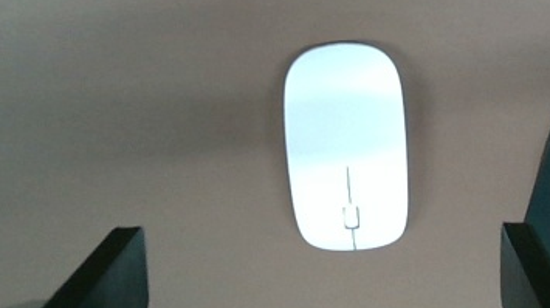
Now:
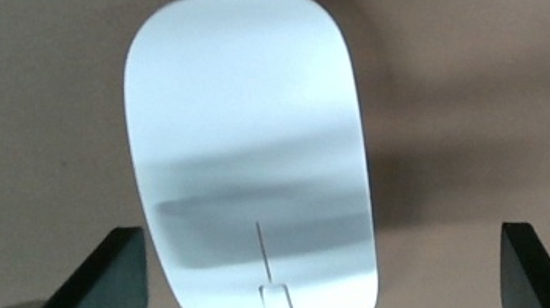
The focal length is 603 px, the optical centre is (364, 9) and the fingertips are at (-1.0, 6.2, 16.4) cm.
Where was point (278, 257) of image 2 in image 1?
[355, 189]
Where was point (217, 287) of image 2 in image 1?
[320, 206]
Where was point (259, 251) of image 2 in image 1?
[346, 183]
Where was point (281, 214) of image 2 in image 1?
[360, 164]
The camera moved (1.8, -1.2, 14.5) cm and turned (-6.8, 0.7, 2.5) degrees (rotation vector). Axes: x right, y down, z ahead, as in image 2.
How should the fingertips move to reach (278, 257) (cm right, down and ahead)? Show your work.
In image 1: (355, 189)
Lens distortion: small
Without the rotation = (355, 189) rotated by (6.8, -0.7, -2.5) degrees = (354, 114)
Parallax in y = 114 - 257 = -143 px
Pixels from centre = 114 - 9 = 105 px
Depth = (focal length * move down - pixels from centre * move ahead) / parallax = (603 * (-1.2) - 105 * 14.5) / (-143) = (-723.6 - 1522.5) / (-143) = -2246.1 / (-143) = 15.7 cm
Right of the camera = (x - centre x) * depth / focal length = (278 - 364) * 15.7 / 603 = -2.2 cm
Down from the camera = (y - centre y) * depth / focal length = (257 - 9) * 15.7 / 603 = 6.5 cm
From the fingertips = (right, down, depth) - fingertips = (-2.2, 6.5, 15.7) - (-1.0, 6.2, 16.4) = (-1.2, 0.3, -0.7) cm
If I closed now, would that point be between the fingertips? yes
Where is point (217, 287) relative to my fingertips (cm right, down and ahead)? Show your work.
In image 1: (320, 206)
Lens distortion: small
Without the rotation = (320, 206) rotated by (6.8, -0.7, -2.5) degrees = (321, 131)
Parallax in y = 131 - 287 = -156 px
Pixels from centre = 131 - 9 = 122 px
Depth = (focal length * move down - pixels from centre * move ahead) / parallax = (603 * (-1.2) - 122 * 14.5) / (-156) = (-723.6 - 1769) / (-156) = -2492.6 / (-156) = 16.0 cm
Right of the camera = (x - centre x) * depth / focal length = (217 - 364) * 16.0 / 603 = -3.9 cm
Down from the camera = (y - centre y) * depth / focal length = (287 - 9) * 16.0 / 603 = 7.4 cm
From the fingertips = (right, down, depth) - fingertips = (-3.9, 7.4, 16.0) - (-1.0, 6.2, 16.4) = (-2.9, 1.2, -0.4) cm
If I closed now, would that point be between the fingertips? maybe
